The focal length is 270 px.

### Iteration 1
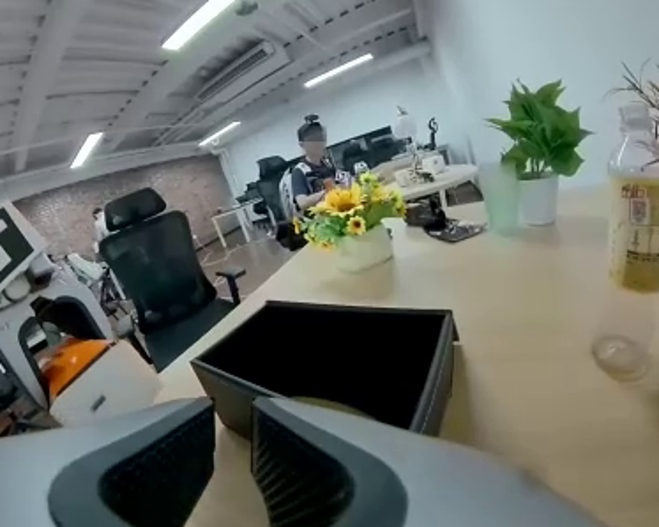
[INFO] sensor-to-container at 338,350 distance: 28 cm
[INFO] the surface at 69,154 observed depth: 289 cm

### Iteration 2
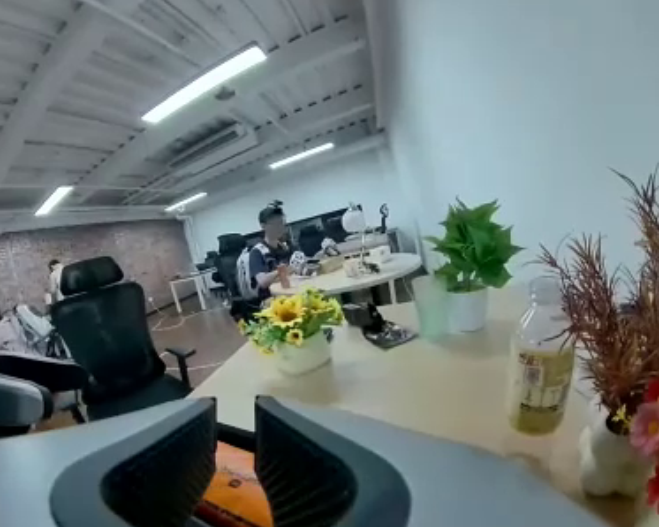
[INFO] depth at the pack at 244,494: 19 cm
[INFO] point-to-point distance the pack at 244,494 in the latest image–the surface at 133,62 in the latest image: 299 cm
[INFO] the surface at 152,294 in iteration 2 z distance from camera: 418 cm
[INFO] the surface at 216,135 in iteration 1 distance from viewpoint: 449 cm
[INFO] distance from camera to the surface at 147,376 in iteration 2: 113 cm
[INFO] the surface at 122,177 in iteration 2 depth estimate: 349 cm
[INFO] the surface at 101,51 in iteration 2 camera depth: 132 cm
